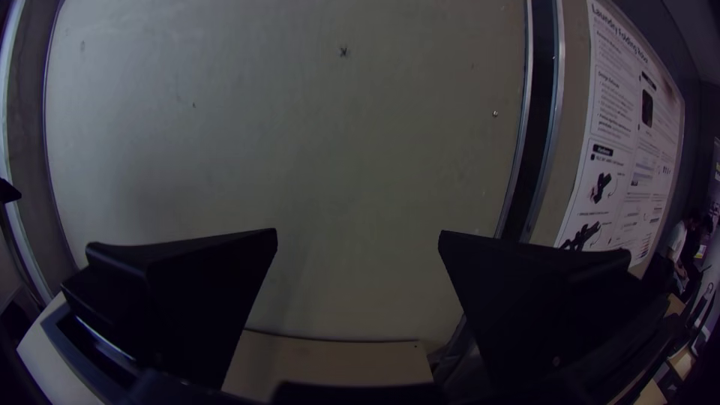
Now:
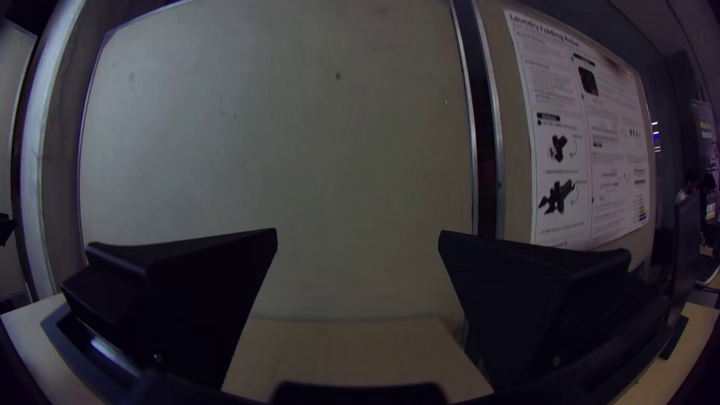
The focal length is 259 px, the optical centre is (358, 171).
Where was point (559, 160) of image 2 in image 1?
[597, 201]
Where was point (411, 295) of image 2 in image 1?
[401, 323]
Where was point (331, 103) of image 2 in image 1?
[331, 96]
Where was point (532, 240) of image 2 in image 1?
hidden
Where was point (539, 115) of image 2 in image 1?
[595, 147]
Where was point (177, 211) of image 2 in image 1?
[145, 215]
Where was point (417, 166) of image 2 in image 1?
[439, 198]
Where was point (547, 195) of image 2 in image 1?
[571, 238]
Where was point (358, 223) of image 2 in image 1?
[353, 256]
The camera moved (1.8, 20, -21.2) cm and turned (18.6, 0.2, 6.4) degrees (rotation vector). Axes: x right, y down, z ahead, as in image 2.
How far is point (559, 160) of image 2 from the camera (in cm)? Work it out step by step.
Match in image 1: (597, 201)
Lens distortion: too large to triangulate
Depth ≈ 66.3 cm
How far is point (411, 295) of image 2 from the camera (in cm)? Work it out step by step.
Match in image 1: (401, 323)
Lens distortion: too large to triangulate
Depth ≈ 63.4 cm
